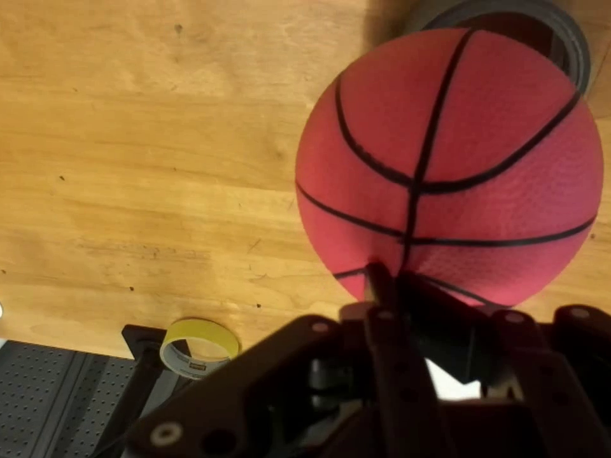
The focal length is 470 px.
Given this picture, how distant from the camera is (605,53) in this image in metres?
0.25

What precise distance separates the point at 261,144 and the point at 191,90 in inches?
2.36

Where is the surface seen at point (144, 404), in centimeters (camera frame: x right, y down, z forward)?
(-17.9, 19.5, 51.8)

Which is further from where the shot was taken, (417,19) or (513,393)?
(417,19)

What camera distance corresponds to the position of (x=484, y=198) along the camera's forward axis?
0.484 ft

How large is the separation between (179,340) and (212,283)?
0.390 feet

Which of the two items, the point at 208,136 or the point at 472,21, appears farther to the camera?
the point at 208,136

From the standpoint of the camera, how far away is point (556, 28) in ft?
0.76

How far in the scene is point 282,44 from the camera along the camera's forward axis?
0.28m

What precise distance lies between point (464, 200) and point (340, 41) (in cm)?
16.7

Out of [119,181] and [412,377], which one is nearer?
[412,377]

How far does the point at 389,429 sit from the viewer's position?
78 millimetres

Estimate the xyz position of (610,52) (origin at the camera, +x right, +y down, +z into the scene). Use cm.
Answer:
(16.5, -9.6, 25.2)

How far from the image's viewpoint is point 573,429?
3.02 inches

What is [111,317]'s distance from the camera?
1.780ft

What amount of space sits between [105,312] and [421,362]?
51.2 cm

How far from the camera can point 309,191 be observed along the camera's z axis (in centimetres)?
17.9

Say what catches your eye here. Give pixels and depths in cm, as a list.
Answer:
- ball (461, 161): 14.8 cm
